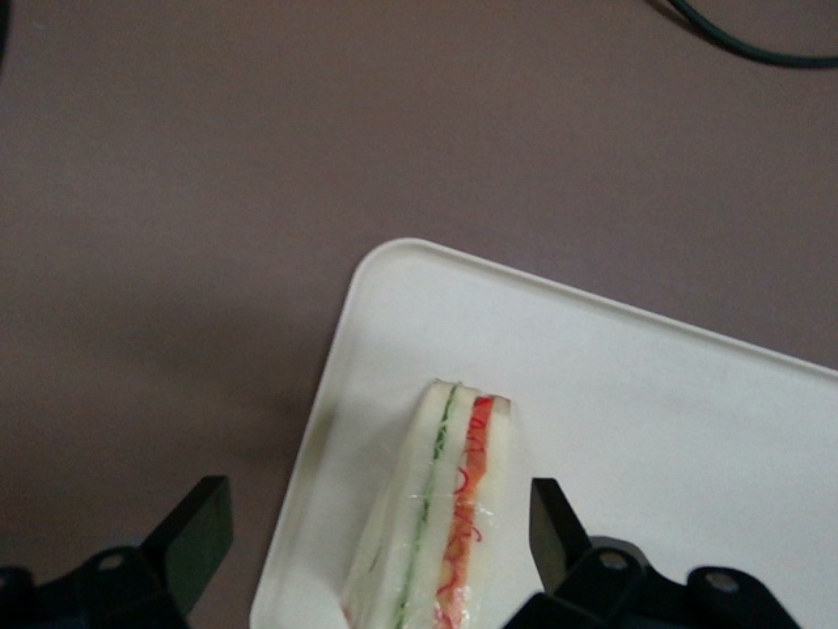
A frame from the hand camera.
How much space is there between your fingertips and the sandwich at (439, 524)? Roughly 89 mm.
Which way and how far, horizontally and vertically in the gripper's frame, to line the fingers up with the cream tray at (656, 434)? 155 mm right, 40 mm down.
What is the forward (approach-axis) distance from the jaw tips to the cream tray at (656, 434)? Roughly 139 mm.
